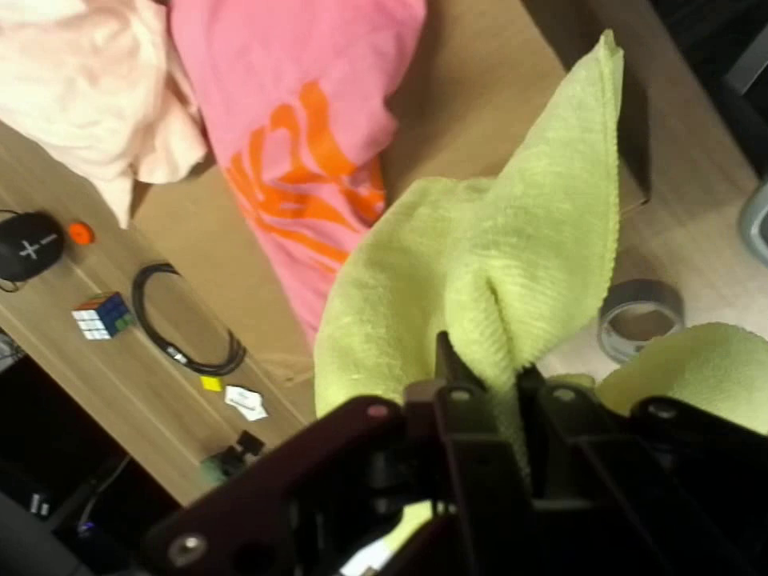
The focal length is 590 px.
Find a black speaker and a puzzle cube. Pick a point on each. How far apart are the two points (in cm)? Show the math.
Black speaker: pixel (20, 247), depth ≈ 90.2 cm
Puzzle cube: pixel (102, 315), depth ≈ 97.3 cm
Gap in the image plane ≈ 14.3 cm
Depth gap = 97.3 - 90.2 = 7.1 cm
Distance = √(gap in the image plane² + depth gap²) = √(14.3² + 7.1²) = 16.0 cm
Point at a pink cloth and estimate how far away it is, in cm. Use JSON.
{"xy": [306, 64], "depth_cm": 34.5}
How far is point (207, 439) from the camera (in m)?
1.14
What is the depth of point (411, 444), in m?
0.12
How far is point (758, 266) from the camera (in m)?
0.59
